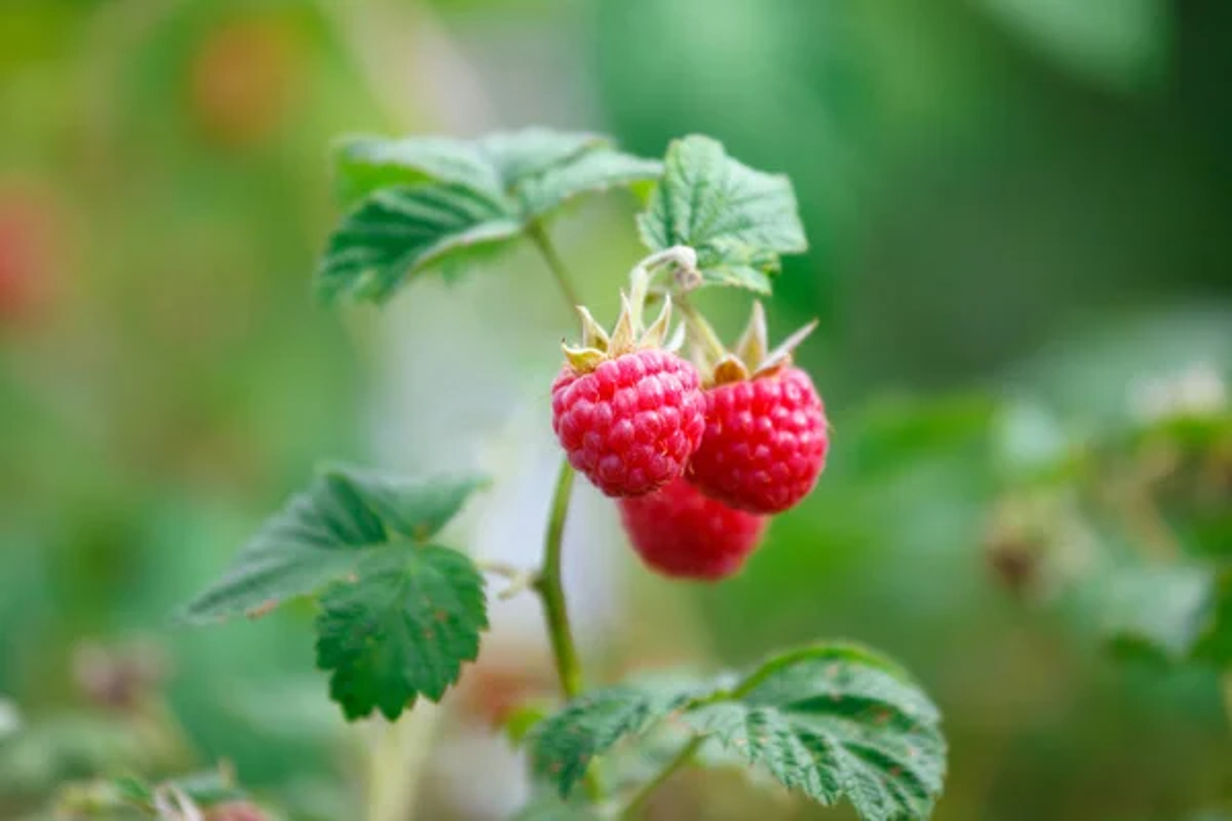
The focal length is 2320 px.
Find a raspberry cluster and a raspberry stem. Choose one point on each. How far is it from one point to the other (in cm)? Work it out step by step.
Raspberry cluster: pixel (690, 440), depth ≈ 27.1 cm
Raspberry stem: pixel (559, 604), depth ≈ 28.7 cm
Gap in the image plane ≈ 2.6 cm
Depth gap = 28.7 − 27.1 = 1.6 cm
Straight-line distance = √(gap in the image plane² + depth gap²) = √(2.6² + 1.6²) = 3.1 cm
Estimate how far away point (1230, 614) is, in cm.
32.4
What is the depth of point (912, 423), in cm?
42.7
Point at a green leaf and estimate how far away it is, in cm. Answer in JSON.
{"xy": [452, 200], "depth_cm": 29.7}
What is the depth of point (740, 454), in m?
0.280
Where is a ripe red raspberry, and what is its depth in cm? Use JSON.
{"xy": [629, 419], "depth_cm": 26.2}
